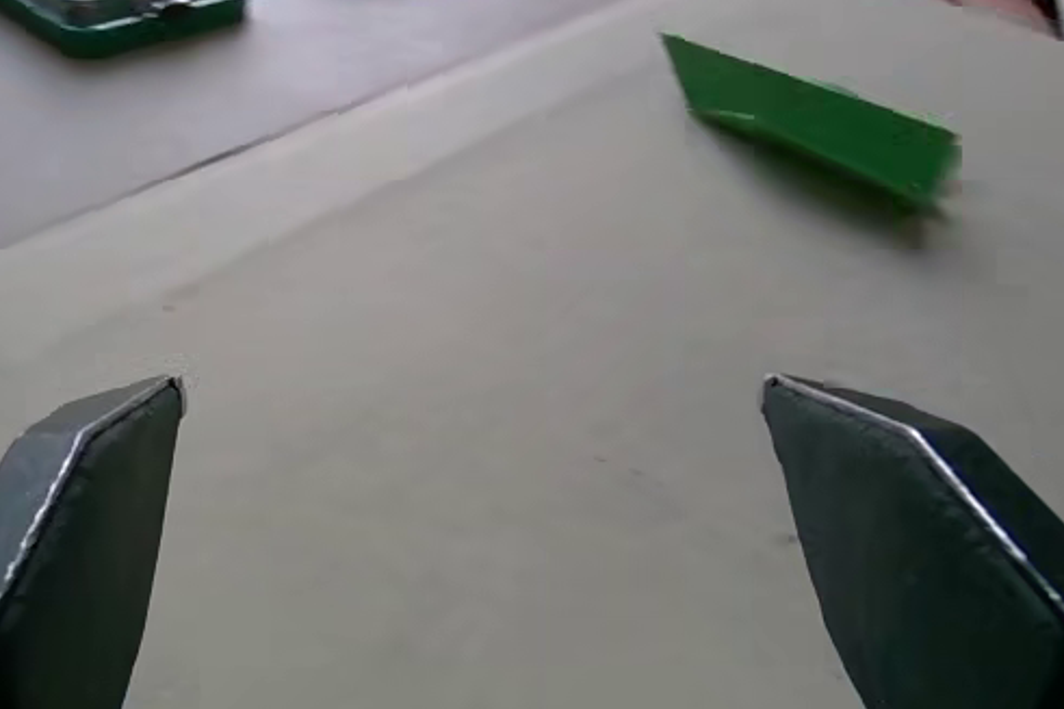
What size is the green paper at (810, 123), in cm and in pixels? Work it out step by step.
Real size: about 12.9 cm
Opposite edges: (677, 74), (947, 174)
Size in pixels = sqrt((947 - 677)^2 + (174 - 74)^2) = 288 px
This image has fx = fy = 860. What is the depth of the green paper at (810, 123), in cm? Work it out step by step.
Distance = focal length * real size / size in pixels = 860 * 12.9 / 288 = 38.5 cm
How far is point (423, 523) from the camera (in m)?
0.23
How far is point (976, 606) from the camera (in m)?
0.07
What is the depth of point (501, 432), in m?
0.25
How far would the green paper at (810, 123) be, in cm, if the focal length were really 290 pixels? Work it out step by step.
Distance = focal length * real size / size in pixels = 290 * 12.9 / 288 = 13.0 cm
